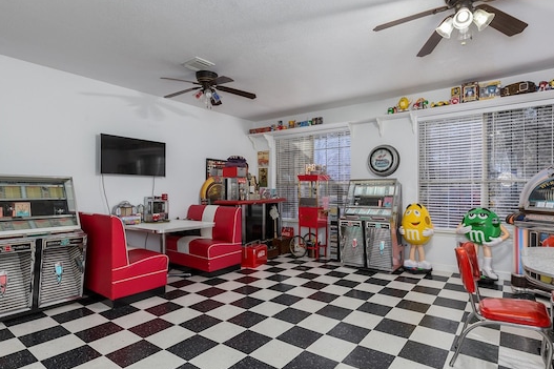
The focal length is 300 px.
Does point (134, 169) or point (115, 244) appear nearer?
point (115, 244)

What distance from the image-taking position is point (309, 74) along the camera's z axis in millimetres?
4356

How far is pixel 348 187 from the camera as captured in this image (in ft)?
18.9

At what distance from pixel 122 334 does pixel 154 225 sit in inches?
69.2

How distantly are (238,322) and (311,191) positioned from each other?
3293mm

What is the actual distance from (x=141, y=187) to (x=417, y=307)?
4586 millimetres

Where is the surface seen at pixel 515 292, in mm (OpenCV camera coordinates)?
(3115, 1413, 3683)

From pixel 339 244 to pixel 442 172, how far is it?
2128 millimetres

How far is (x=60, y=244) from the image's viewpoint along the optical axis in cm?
360

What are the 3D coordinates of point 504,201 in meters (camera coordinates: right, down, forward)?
(3.42, 0.25, 4.31)

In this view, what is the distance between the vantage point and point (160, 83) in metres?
4.91

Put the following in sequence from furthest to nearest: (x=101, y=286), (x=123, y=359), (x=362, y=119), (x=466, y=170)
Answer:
1. (x=362, y=119)
2. (x=466, y=170)
3. (x=101, y=286)
4. (x=123, y=359)

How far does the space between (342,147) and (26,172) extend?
16.1 feet

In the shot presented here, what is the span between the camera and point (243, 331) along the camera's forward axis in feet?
9.54

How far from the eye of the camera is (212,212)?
544 cm

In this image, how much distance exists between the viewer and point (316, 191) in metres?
5.86

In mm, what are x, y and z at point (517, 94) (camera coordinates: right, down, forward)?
(3352, -1256, 4011)

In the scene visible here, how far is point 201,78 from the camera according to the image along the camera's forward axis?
4.24 m

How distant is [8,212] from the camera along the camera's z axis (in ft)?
11.8

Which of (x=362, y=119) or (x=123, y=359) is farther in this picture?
(x=362, y=119)

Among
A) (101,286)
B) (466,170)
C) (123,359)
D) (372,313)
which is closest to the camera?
(123,359)

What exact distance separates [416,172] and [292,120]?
2.93 m

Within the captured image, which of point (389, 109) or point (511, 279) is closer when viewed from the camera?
point (511, 279)
